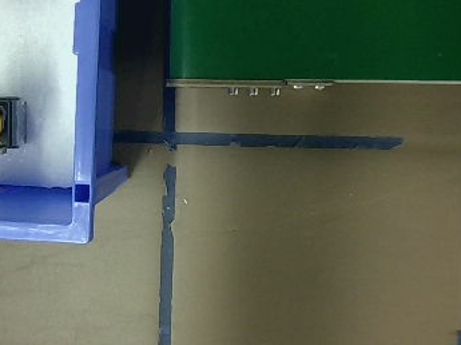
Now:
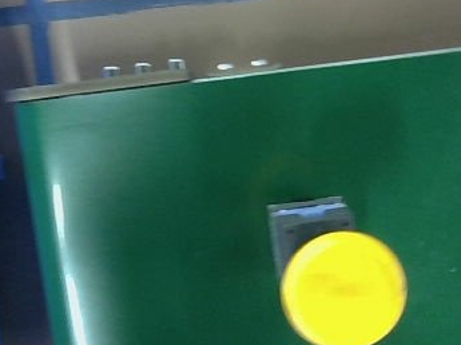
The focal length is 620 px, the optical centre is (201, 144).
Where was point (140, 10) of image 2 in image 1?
out of view
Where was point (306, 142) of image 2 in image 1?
out of view
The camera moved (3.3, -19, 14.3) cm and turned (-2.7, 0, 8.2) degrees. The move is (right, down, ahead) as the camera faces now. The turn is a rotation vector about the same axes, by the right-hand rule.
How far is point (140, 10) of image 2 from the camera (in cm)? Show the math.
In image 1: out of view, so can't triangulate
Depth by eye ≈ 32.9 cm
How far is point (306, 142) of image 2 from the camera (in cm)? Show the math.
In image 1: out of view, so can't triangulate
Depth by eye ≈ 26.1 cm
